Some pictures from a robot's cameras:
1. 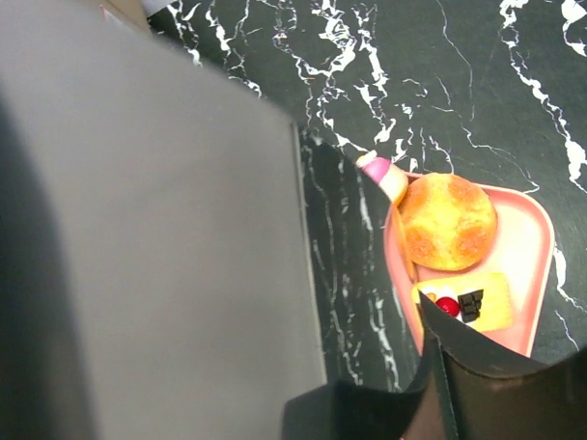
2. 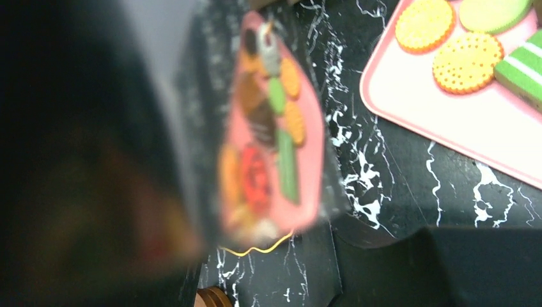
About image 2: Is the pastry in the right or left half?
right
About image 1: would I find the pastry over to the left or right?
right
